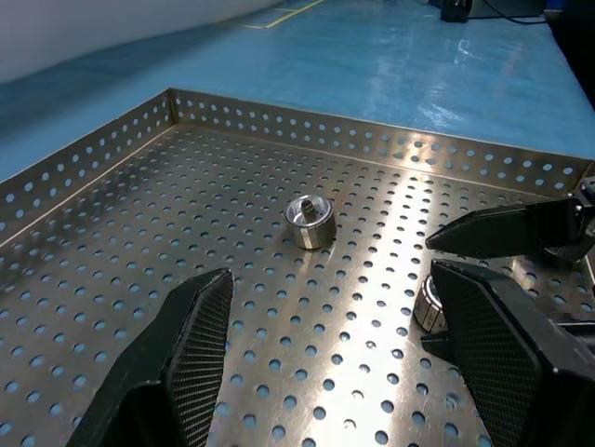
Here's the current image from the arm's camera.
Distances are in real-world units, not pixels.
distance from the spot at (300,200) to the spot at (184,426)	21.1 cm
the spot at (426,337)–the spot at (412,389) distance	3.1 cm
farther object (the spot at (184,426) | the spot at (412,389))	the spot at (412,389)
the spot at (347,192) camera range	31.5 cm
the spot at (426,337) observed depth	20.8 cm
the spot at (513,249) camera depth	20.4 cm
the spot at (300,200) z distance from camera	26.9 cm
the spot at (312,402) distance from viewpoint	18.4 cm
